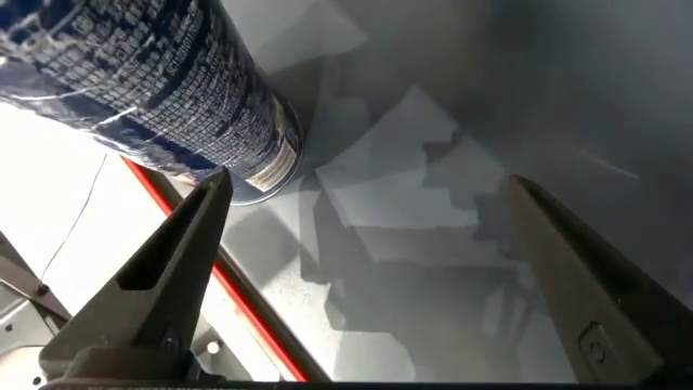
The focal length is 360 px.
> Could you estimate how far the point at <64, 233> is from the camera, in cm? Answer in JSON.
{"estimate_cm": 21.5}
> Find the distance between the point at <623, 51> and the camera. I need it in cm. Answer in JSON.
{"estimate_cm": 20.2}
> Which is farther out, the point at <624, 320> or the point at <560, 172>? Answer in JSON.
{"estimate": "point at <560, 172>"}
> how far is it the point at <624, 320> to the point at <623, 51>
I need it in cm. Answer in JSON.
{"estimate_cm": 20.0}
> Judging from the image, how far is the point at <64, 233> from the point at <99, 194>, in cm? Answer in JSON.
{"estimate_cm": 3.2}
